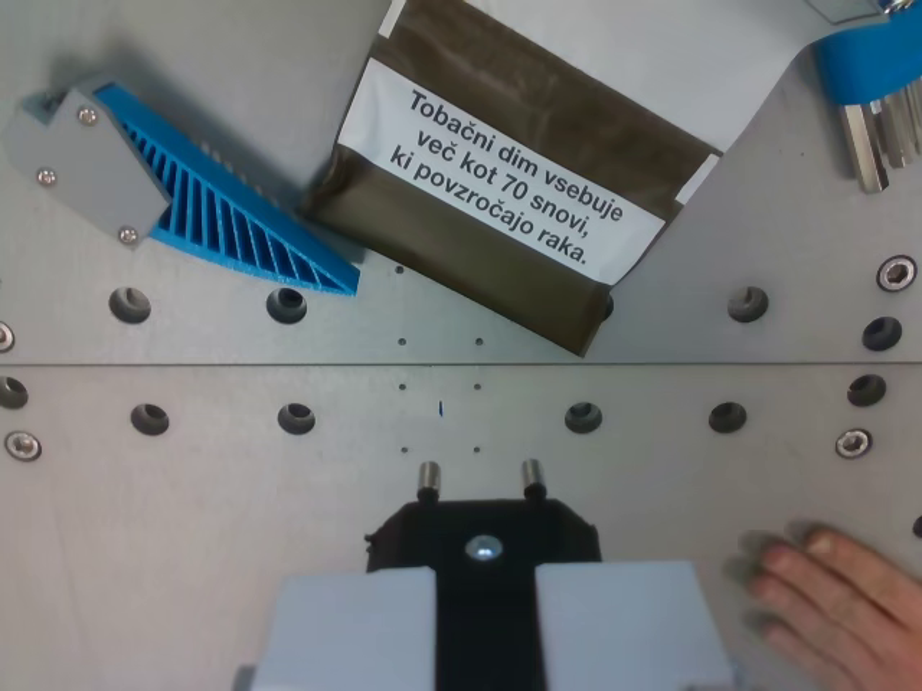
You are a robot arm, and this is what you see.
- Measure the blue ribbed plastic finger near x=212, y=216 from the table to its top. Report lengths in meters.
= 0.034
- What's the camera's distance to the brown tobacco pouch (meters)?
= 0.357
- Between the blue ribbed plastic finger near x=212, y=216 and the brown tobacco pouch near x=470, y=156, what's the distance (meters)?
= 0.106
